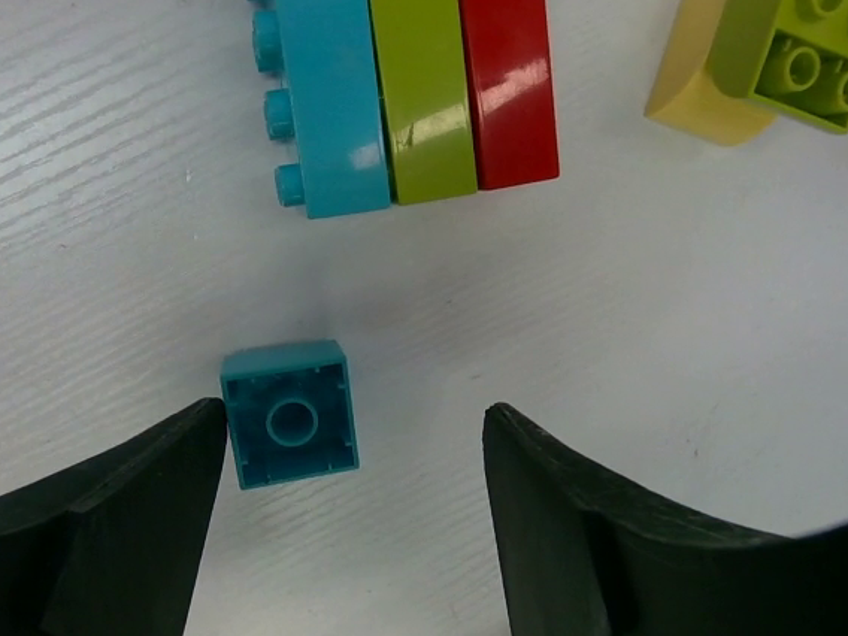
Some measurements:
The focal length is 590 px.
[INFO] TCP lateral offset to the red lego brick seen at (502, 12): right 3.3 cm
[INFO] end effector to the green brick seen at (784, 45) axial: 5.7 cm
[INFO] the red lego brick seen at (502, 12) observed depth: 12.4 cm
[INFO] the green brick seen at (784, 45) left/right from fingers: right 10.1 cm
